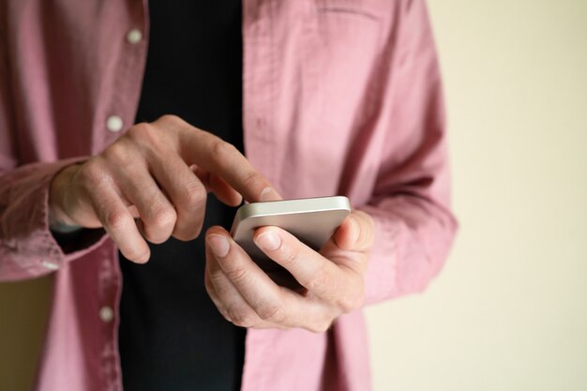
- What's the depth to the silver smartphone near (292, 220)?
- 26.7 centimeters
